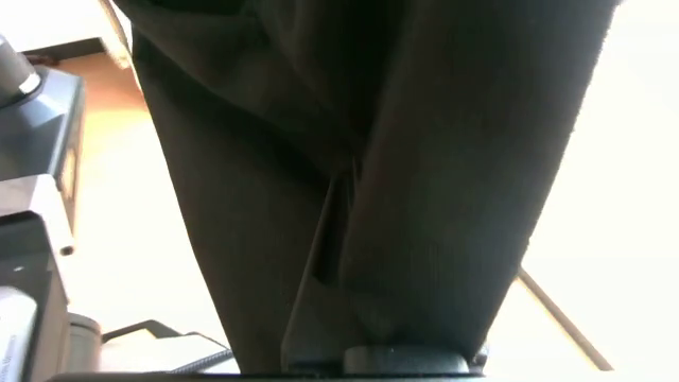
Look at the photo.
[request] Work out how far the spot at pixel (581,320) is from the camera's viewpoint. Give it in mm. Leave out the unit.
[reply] 1006
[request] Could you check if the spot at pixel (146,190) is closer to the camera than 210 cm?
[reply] Yep
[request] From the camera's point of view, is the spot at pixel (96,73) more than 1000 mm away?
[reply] Yep
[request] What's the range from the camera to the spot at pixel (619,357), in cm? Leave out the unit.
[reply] 95
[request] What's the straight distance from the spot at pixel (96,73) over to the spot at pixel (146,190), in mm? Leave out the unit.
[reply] 1046
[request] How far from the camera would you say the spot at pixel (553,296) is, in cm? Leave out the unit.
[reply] 105
